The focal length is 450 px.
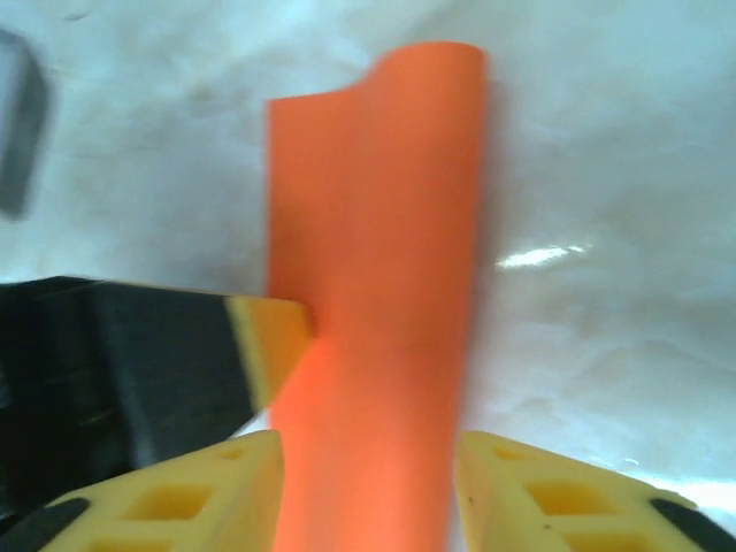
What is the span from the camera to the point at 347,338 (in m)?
0.14

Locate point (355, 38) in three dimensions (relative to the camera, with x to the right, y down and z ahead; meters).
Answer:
(-0.004, -0.077, 0.143)

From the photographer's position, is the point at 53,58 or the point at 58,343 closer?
the point at 58,343

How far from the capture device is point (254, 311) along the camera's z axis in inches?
5.17

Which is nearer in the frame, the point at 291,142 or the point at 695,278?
the point at 695,278

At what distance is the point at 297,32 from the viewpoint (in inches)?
6.02

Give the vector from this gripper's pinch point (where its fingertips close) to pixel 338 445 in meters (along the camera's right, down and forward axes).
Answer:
(-0.010, 0.019, 0.056)

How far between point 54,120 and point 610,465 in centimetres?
27.9

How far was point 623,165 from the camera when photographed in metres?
0.11

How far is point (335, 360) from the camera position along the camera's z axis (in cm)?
15.0

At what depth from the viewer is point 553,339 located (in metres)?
0.13

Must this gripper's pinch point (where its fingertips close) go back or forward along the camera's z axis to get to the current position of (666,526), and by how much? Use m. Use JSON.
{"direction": "back", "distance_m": 0.036}

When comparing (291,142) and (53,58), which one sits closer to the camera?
(291,142)

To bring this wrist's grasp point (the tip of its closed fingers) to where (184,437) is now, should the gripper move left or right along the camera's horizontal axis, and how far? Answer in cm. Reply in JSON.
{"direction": "left", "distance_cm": 4.7}

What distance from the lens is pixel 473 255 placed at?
131 mm

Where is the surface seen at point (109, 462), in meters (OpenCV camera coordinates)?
(-0.061, 0.043, 0.106)

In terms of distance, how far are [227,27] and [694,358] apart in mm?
184

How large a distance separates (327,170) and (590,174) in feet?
0.27

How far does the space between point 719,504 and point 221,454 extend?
0.398ft

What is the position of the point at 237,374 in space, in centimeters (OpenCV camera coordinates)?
(-3.5, 2.5, 12.2)

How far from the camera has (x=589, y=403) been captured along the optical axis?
12.4cm

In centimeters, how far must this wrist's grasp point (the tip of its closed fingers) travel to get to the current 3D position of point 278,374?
4.9

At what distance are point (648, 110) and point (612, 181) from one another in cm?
1.8

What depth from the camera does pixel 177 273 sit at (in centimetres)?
19.5

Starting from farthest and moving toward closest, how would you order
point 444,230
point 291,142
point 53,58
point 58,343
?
point 53,58 → point 291,142 → point 444,230 → point 58,343

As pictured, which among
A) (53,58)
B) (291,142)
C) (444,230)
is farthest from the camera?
(53,58)

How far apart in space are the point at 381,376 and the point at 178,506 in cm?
7.1
